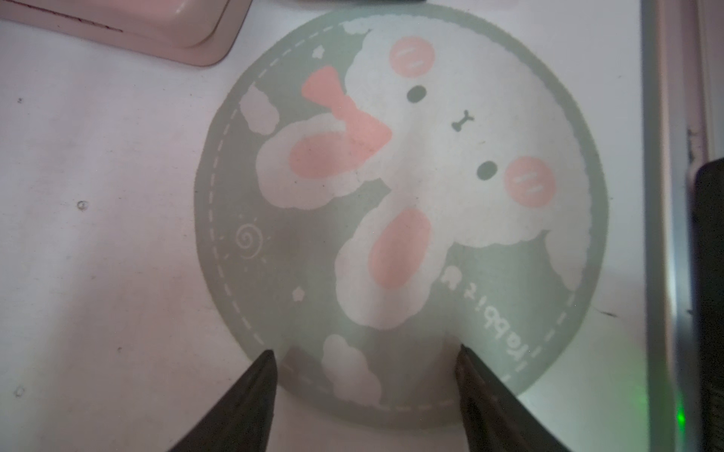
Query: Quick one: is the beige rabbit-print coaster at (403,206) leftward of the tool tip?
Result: no
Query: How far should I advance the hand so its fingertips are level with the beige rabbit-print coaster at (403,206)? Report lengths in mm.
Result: 36 millimetres
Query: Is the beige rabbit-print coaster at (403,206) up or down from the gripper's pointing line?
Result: up
